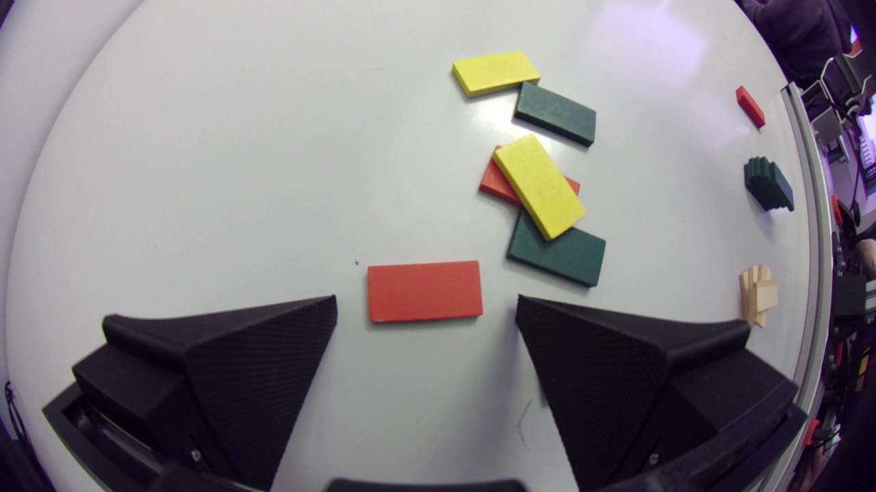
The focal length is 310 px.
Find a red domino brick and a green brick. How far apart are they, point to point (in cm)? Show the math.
Red domino brick: at (424, 291), depth ≈ 11.2 cm
Green brick: at (567, 257), depth ≈ 11.7 cm
Gap across the image ≈ 5.9 cm
Depth gap = 11.7 - 11.2 = 0.5 cm
Distance = √(gap across the image² + depth gap²) = √(5.9² + 0.5²) = 5.9 cm
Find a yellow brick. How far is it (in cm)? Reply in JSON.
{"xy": [543, 188], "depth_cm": 11.7}
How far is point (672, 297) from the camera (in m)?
0.117
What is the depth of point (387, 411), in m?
0.104
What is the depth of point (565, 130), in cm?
13.3
